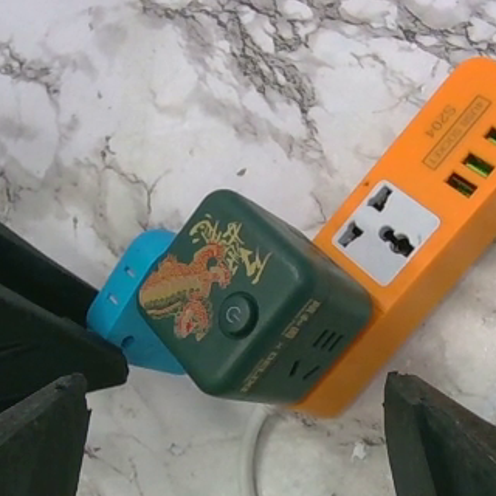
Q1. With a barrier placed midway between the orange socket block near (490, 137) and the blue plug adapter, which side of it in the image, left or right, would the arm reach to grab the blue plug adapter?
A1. Left

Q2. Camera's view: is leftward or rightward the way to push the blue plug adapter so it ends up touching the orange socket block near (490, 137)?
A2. Rightward

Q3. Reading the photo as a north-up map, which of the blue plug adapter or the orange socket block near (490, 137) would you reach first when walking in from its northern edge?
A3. The orange socket block

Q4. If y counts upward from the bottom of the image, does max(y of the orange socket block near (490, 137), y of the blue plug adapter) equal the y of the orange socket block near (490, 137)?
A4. Yes

